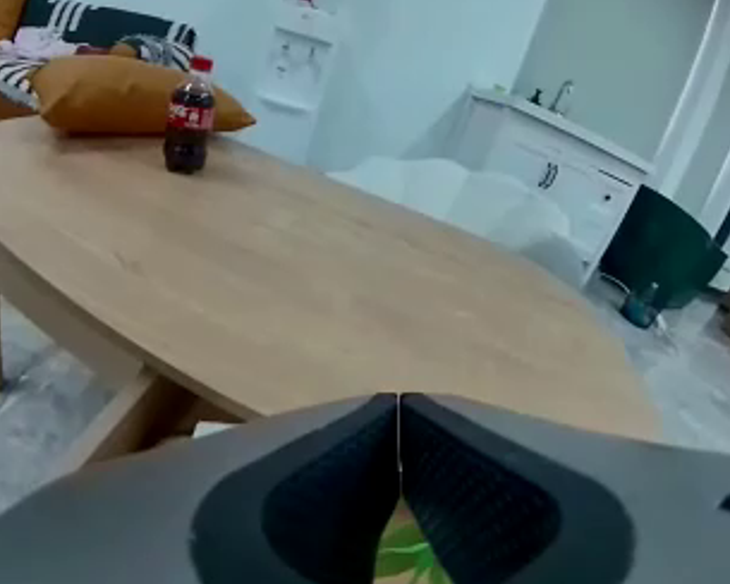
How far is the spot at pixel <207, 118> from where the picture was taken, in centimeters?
About 42.5 cm
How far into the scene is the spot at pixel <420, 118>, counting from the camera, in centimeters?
About 170.3 cm
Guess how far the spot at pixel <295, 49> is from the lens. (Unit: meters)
About 1.204 m
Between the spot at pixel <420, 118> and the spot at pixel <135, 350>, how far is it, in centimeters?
About 179.5 cm
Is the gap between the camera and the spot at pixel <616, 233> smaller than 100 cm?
No
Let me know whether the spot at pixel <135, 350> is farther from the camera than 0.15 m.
Yes
